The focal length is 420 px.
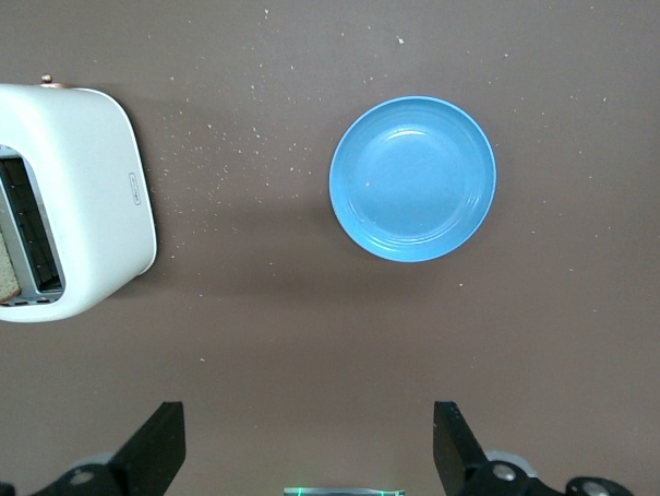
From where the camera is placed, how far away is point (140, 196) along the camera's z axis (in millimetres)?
509

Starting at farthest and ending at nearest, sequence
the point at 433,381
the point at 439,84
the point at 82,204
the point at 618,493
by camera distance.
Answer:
the point at 433,381, the point at 439,84, the point at 82,204, the point at 618,493

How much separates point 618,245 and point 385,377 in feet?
1.177

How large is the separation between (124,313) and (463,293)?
46.9cm

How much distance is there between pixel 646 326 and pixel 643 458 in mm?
230

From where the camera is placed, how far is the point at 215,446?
659 mm

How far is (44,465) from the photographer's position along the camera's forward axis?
0.682 metres

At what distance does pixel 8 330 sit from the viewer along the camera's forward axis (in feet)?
1.998

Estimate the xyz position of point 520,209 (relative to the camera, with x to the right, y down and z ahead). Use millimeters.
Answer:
(243, -49, 532)

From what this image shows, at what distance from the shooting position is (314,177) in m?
0.529

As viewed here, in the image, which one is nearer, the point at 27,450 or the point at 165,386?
the point at 165,386

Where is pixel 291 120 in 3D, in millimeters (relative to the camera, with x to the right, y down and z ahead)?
(-46, -153, 510)

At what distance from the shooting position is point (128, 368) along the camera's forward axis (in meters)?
0.621

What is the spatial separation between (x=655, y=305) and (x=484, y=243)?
25.7 centimetres

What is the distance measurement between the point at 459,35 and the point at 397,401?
0.493 m

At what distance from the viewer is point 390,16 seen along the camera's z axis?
47.3 cm

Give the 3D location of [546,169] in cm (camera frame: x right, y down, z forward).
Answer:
(26.7, -9.7, 51.6)

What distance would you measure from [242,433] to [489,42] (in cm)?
63.2

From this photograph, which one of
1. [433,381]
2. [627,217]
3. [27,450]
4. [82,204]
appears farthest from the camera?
[27,450]

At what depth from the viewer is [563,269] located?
553 millimetres

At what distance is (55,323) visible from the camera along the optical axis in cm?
60.3
